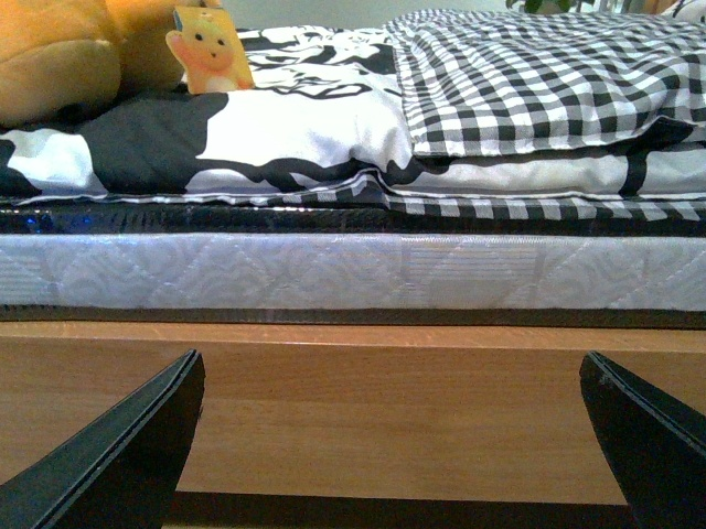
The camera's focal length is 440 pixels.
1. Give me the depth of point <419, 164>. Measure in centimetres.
~29.8 cm
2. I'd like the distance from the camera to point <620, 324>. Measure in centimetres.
~30.6 cm
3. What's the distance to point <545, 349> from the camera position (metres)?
~0.285 m
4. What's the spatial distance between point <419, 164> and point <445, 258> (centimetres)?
~6.6 cm
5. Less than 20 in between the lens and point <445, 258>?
yes
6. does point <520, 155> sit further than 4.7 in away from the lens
yes
